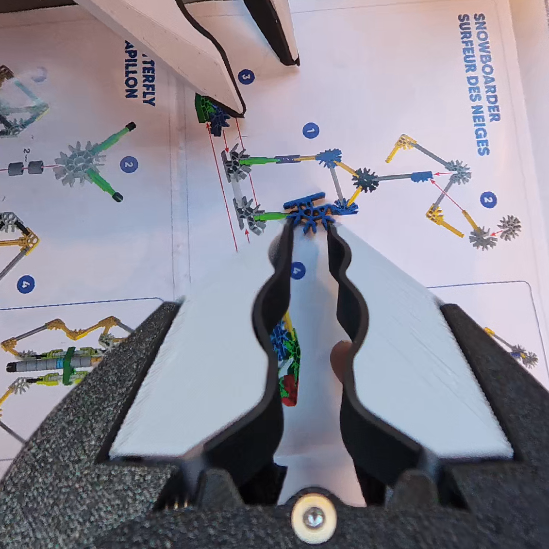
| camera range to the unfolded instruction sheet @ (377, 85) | 6.3 inches |
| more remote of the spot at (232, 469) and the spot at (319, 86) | The spot at (319, 86) |
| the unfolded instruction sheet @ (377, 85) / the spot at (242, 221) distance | 3.2 inches |
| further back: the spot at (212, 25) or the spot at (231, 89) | The spot at (212, 25) |
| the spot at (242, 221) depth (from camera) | 6.2 inches |
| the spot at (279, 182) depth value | 6.2 inches |
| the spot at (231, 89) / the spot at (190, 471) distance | 5.1 inches |
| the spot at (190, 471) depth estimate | 2.5 inches |
